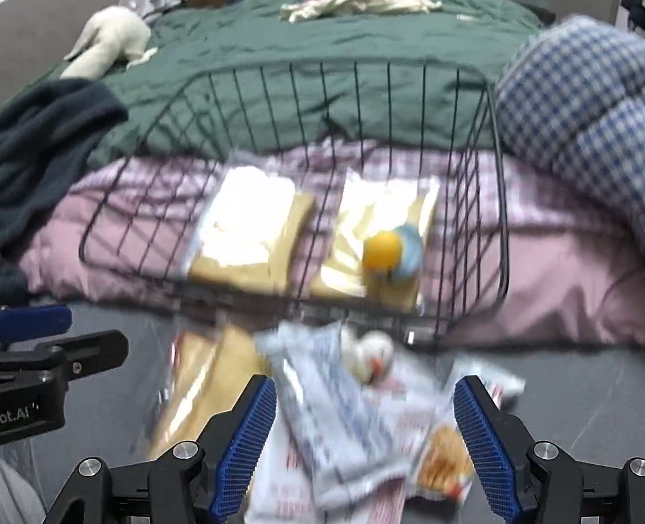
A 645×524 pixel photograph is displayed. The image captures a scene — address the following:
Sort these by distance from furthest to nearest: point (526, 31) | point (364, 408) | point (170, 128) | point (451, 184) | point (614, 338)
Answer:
1. point (526, 31)
2. point (170, 128)
3. point (451, 184)
4. point (614, 338)
5. point (364, 408)

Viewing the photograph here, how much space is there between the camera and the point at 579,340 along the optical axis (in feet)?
0.800

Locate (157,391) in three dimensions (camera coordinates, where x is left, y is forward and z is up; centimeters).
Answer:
(15.0, 27.1, -11.0)

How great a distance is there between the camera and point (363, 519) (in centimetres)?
17.2

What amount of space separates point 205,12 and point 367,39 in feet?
3.698

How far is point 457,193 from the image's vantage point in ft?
1.038

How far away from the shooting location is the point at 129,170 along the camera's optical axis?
416mm

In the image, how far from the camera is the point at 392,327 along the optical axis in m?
0.260

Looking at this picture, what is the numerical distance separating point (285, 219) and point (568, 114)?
0.931 ft

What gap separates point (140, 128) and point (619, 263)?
0.603 meters

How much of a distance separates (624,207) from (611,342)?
12.8cm

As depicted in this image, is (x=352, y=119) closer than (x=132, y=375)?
No

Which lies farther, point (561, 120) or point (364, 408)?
point (561, 120)

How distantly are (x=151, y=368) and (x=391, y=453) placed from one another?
22.5 cm

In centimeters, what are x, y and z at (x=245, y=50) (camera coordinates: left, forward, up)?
(22.0, 79.1, 56.1)

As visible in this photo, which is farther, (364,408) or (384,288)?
(384,288)

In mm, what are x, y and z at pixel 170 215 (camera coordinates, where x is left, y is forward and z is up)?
(176, 375, 55)

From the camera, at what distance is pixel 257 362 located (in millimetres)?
230

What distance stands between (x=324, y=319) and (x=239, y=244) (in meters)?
0.098

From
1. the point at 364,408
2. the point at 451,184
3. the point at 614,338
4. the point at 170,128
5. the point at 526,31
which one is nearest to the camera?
the point at 364,408

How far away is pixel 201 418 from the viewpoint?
0.642 ft

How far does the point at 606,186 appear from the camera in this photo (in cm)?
22.9

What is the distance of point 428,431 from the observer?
0.210 metres
